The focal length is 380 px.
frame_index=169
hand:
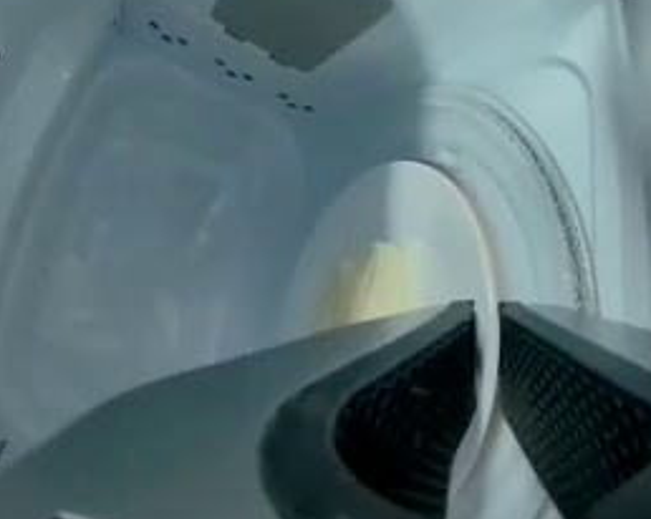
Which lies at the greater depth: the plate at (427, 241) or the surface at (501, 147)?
The plate at (427, 241).
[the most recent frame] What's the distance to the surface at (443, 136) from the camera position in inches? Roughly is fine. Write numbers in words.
Seven inches.
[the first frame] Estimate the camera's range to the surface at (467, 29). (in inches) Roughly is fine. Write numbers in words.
Six inches.
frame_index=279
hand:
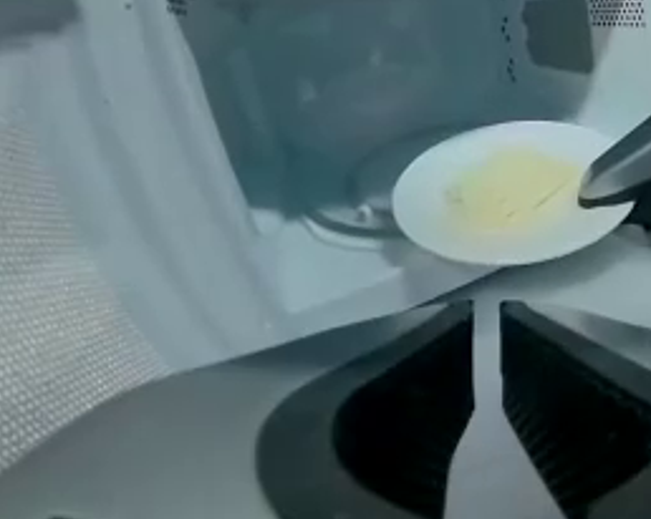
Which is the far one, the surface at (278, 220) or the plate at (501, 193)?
The surface at (278, 220).
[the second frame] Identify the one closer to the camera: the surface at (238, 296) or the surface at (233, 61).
The surface at (238, 296).
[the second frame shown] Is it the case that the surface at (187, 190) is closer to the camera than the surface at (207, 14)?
Yes.
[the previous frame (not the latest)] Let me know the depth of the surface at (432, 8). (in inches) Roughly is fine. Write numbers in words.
Five inches.
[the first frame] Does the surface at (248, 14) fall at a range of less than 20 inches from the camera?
Yes.
